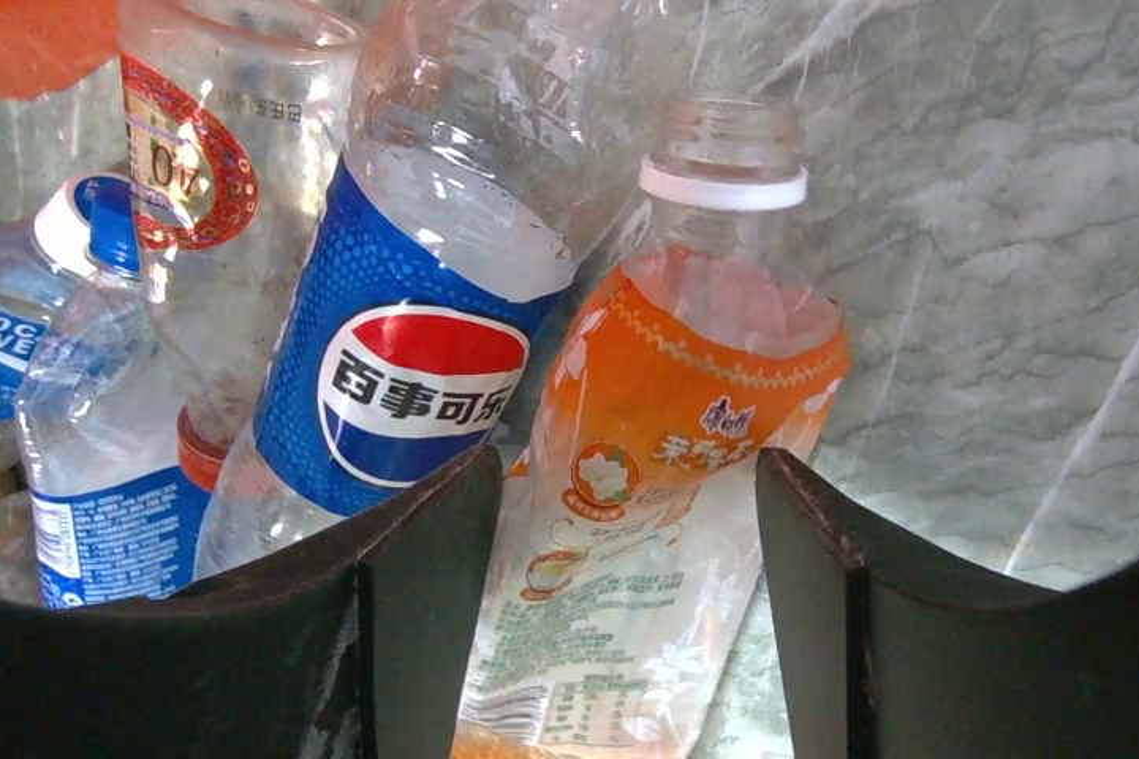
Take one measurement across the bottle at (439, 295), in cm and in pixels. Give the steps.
Actual span: about 5.1 cm
Edges: (312, 252), (536, 328)
Span in pixels = sqrt((536 - 312)^2 + (328 - 252)^2) = 237 px
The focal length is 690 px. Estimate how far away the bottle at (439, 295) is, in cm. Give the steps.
Depth = focal length * actual span / span in pixels = 690 * 5.1 / 237 = 14.8 cm
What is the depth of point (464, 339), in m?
0.147
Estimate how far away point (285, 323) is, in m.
0.162
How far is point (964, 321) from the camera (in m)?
0.143
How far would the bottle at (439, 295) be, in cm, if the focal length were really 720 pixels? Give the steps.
Depth = focal length * actual span / span in pixels = 720 * 5.1 / 237 = 15.5 cm
